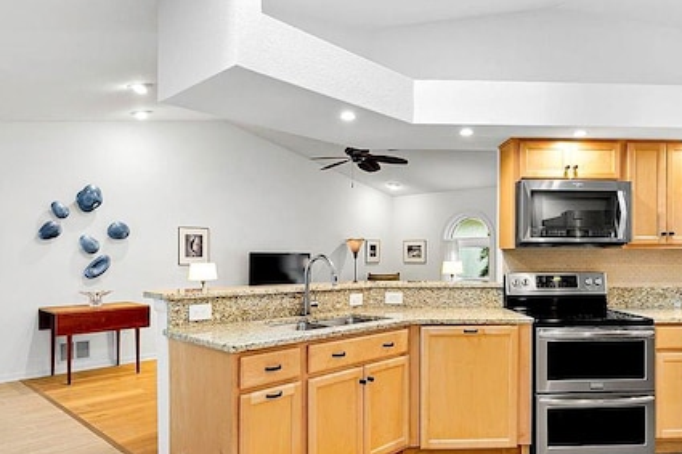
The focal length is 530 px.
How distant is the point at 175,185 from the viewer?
696 cm

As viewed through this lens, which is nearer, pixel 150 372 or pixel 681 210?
pixel 681 210

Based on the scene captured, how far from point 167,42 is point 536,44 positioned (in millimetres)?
2453

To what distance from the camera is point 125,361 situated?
6465 mm

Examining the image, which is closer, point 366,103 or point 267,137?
point 366,103

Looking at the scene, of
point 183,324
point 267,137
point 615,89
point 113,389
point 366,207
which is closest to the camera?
point 183,324

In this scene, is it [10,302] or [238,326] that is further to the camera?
[10,302]

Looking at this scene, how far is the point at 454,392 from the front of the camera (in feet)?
10.3

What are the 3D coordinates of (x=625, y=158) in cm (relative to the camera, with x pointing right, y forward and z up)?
(199, 360, 48)

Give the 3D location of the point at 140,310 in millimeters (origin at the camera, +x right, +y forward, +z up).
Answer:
(-2214, 5954, -938)

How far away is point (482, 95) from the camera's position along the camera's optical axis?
336 cm

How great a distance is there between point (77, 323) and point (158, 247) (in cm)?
150

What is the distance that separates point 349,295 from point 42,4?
7.64 feet

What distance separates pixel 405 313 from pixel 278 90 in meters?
1.60

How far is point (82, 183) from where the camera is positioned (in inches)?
243

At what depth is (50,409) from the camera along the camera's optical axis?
14.7 ft

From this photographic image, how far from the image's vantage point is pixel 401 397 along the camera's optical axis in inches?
122

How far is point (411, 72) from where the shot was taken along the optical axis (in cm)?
368

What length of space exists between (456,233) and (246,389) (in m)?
8.33

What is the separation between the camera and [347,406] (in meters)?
2.75

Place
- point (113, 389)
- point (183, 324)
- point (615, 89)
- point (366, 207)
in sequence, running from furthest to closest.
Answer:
point (366, 207), point (113, 389), point (615, 89), point (183, 324)

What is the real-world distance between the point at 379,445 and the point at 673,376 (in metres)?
1.92

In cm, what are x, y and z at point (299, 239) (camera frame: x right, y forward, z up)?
(-66, 868, -22)
